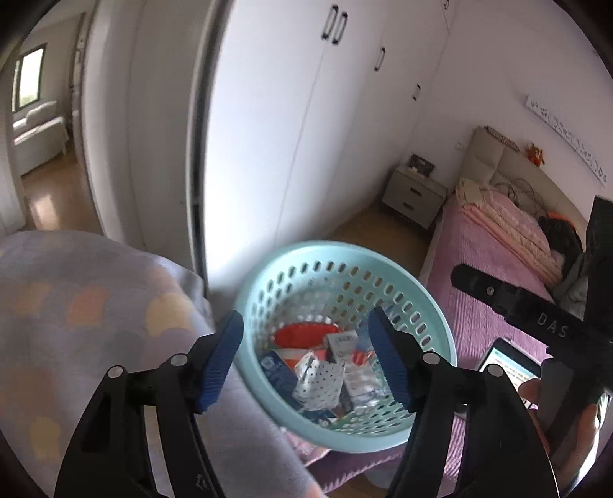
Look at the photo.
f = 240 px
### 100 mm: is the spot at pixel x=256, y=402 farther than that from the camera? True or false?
true

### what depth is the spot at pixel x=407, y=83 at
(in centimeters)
107.3 cm

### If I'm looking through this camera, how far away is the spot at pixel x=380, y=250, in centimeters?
158.1 cm

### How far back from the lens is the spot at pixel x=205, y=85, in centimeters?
33.1 cm

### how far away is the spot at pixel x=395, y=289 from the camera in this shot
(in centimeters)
34.1 cm

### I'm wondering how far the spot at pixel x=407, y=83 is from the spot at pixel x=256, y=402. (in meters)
1.623 m

